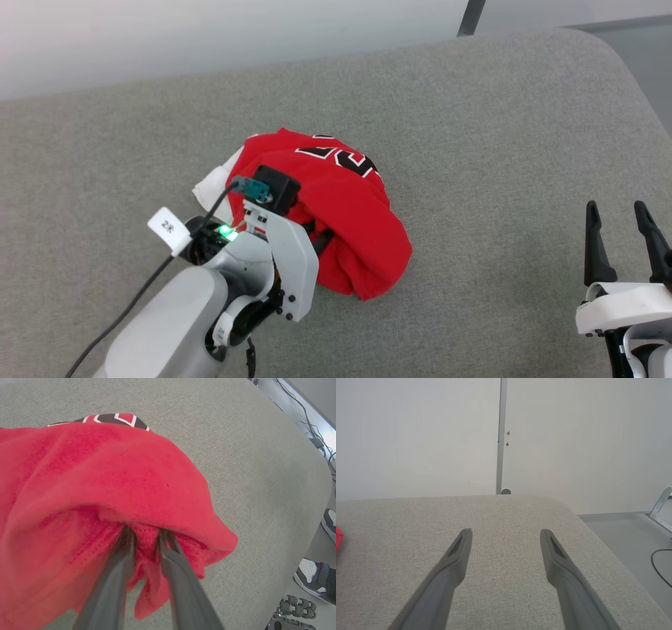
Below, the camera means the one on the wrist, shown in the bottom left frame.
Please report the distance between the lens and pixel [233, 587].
Roughly 21.3 cm
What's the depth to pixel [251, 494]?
Roughly 27.0 cm
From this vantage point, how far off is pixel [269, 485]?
Roughly 29.4 cm
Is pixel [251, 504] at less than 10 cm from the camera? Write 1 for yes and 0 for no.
0
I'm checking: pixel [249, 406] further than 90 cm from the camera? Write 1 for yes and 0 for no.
0
